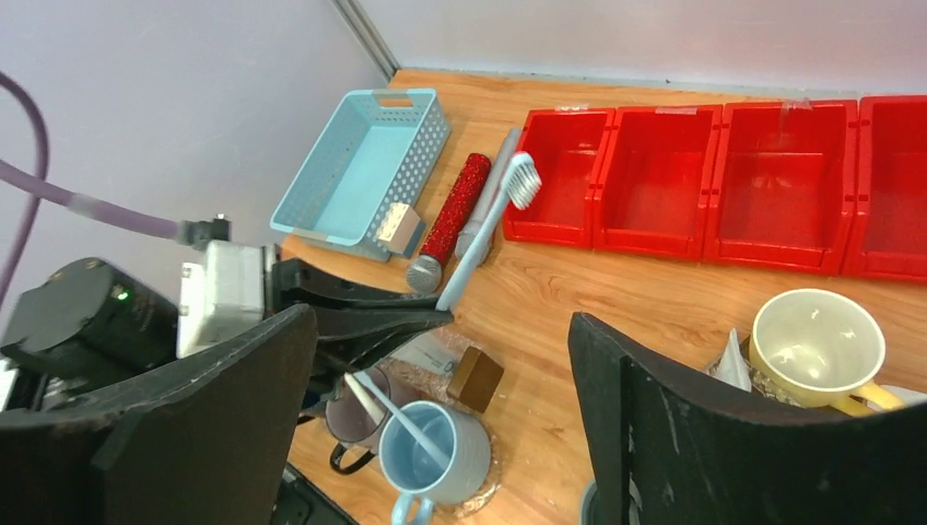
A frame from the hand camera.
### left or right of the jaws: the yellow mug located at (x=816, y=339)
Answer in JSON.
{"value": "right"}

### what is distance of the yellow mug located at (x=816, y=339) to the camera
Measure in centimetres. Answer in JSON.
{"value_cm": 40.6}

